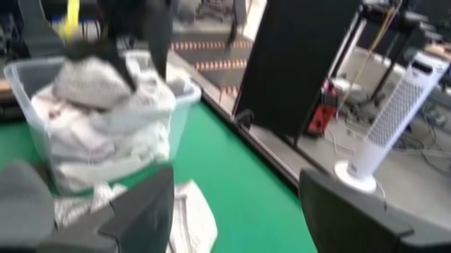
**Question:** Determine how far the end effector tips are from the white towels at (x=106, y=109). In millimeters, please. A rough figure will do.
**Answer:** 364 mm.

